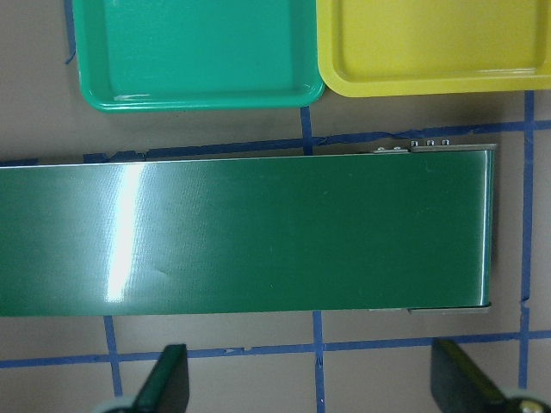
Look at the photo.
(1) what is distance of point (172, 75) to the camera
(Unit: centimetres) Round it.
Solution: Roughly 43 centimetres
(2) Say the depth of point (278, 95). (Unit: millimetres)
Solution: Roughly 409 millimetres
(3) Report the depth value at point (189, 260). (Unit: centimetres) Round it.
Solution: Roughly 39 centimetres
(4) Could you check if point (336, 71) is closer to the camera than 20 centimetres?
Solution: No
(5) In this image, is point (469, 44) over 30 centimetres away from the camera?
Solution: Yes
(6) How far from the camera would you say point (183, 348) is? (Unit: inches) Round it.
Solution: Roughly 6 inches
